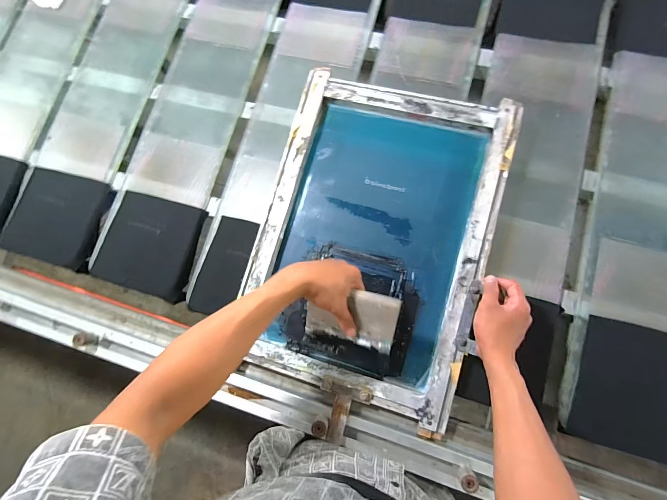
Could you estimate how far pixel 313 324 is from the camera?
0.493 metres

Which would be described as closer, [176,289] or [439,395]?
[439,395]

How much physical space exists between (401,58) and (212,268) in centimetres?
56.3

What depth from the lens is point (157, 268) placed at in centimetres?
63.9

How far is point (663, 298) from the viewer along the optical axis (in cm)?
52.2

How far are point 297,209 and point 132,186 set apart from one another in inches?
14.23

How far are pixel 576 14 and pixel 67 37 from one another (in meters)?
1.109

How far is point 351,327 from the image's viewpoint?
0.467 metres

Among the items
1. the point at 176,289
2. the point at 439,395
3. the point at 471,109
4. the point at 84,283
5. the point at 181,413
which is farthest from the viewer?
the point at 84,283

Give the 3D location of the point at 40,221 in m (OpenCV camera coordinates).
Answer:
(-0.611, -0.060, 0.682)

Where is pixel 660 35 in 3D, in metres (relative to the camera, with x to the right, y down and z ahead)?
(0.622, -0.408, 0.621)

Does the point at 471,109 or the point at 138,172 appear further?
the point at 138,172

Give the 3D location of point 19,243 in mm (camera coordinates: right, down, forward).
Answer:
(-645, -12, 672)

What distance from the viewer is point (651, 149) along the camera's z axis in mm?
563

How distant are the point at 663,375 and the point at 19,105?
1392 mm

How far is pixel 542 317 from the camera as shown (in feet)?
1.793

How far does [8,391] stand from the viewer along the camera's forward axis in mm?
1316

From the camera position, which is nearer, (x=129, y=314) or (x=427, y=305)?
(x=427, y=305)

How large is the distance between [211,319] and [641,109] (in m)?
0.788

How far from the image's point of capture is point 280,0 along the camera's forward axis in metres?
0.725

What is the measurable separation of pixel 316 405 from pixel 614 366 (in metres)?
0.528

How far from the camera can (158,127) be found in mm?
705

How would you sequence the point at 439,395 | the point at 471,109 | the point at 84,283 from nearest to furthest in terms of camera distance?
the point at 439,395, the point at 471,109, the point at 84,283
